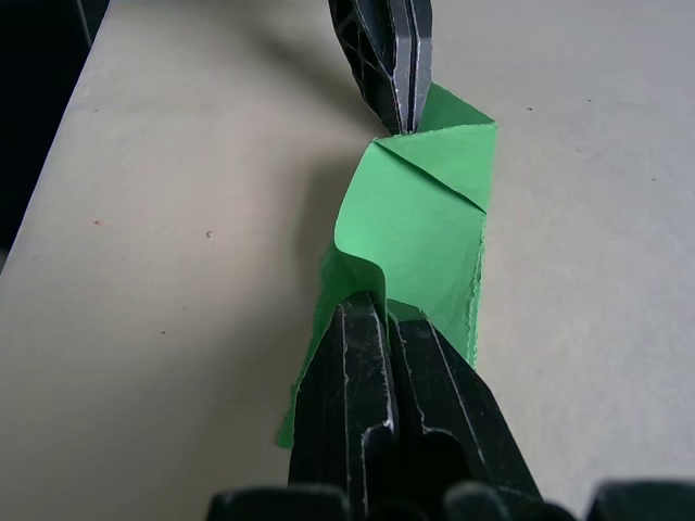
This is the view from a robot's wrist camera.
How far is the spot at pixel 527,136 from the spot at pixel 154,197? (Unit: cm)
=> It comes to 13.1 cm.
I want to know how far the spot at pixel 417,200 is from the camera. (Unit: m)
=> Approximately 0.127 m.
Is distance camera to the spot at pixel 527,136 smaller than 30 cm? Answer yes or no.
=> yes
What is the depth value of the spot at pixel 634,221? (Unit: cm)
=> Estimated at 14.0 cm.
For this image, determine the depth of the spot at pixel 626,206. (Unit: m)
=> About 0.144 m.
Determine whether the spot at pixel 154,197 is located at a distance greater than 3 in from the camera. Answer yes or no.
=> yes
